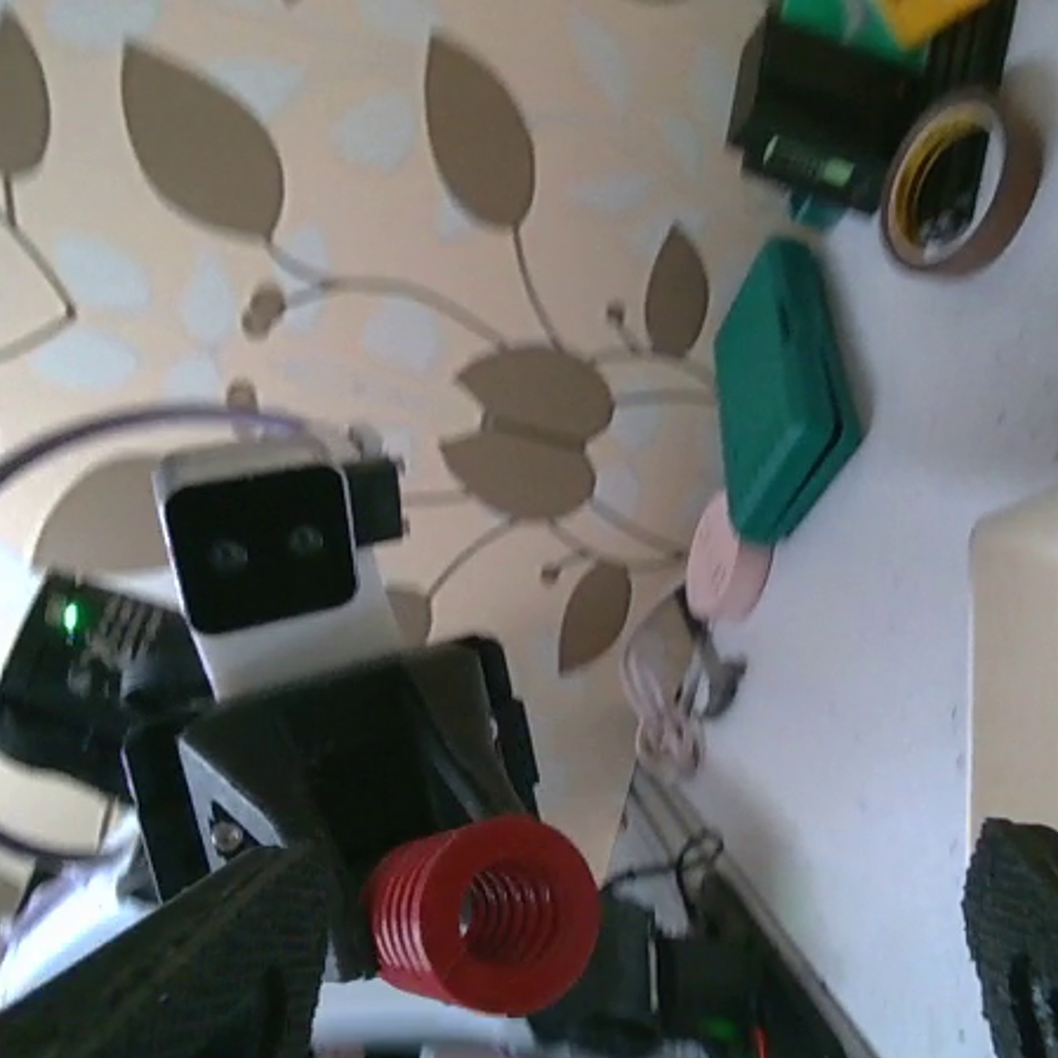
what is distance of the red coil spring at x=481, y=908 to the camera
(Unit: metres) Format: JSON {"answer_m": 0.156}
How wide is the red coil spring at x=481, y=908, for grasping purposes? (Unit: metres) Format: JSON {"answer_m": 0.030}
